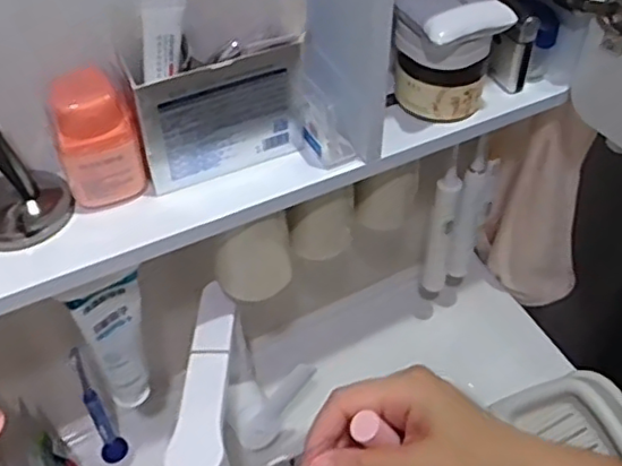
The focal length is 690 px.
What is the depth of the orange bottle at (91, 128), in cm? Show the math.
Edge pixels: (79, 67), (116, 205)
True size ≈ 9.6 cm
Size in the image = √((116 - 79)² + (205 - 67)²) = 143 px
Depth = focal length · true size / size in the image = 690 · 9.6 / 143 = 46.3 cm
